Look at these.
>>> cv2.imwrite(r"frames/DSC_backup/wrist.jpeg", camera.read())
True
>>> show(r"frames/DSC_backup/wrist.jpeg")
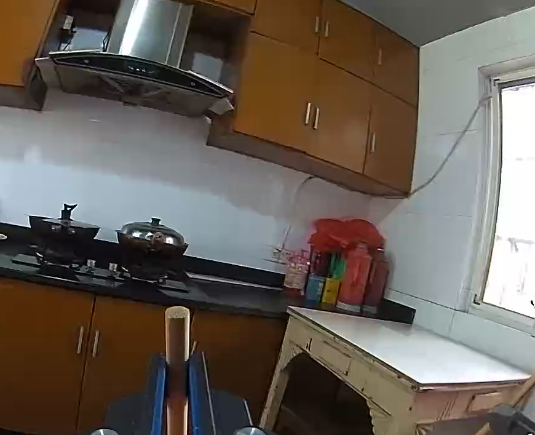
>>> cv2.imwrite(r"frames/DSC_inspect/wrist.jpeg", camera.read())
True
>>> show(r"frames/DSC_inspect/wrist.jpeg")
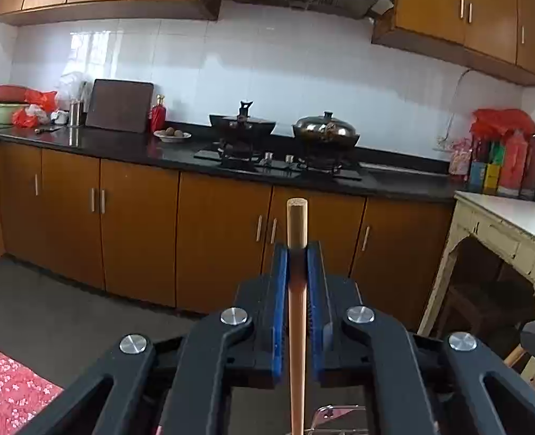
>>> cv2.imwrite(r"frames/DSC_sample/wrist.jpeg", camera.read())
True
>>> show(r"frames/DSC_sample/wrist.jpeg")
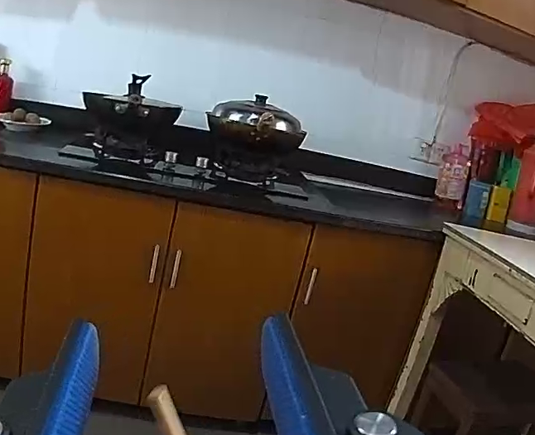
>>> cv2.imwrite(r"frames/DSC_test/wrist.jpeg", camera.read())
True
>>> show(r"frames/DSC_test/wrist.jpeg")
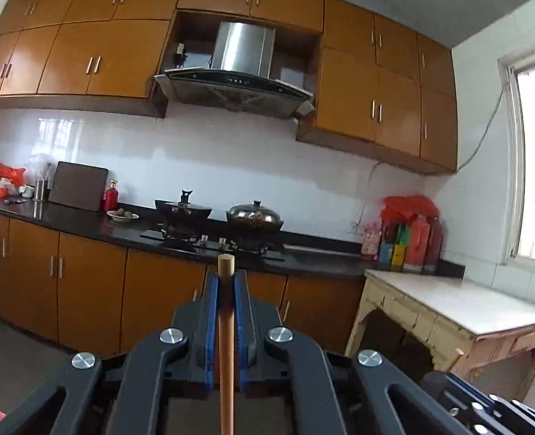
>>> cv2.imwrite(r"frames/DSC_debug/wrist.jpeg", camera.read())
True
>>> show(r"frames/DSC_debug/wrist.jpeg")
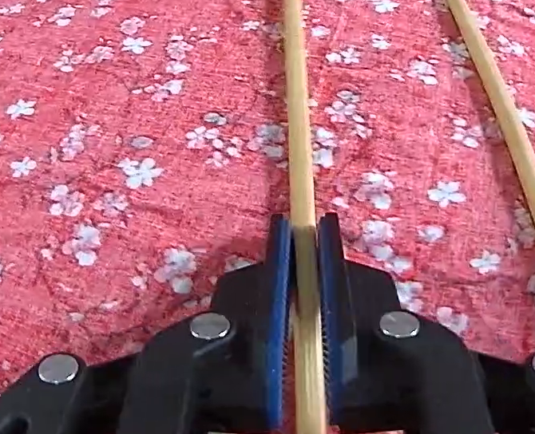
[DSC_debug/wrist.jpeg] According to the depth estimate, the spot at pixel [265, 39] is 0.16 meters from the camera.
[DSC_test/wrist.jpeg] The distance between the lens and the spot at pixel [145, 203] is 1.66 meters.
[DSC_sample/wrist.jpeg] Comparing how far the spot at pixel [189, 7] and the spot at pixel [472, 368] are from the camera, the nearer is the spot at pixel [472, 368].
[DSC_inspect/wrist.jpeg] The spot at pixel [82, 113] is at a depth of 1.65 meters.
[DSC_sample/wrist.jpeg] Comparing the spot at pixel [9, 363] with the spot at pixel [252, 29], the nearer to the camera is the spot at pixel [9, 363].
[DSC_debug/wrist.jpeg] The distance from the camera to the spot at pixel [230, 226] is 0.13 meters.
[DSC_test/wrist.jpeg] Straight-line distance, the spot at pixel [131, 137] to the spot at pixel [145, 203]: 0.44 meters.
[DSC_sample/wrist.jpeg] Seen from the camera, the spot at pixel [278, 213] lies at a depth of 1.32 meters.
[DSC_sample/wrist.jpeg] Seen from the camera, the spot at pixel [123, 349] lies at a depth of 1.35 meters.
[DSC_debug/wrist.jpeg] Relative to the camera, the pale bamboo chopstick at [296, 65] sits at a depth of 0.15 meters.
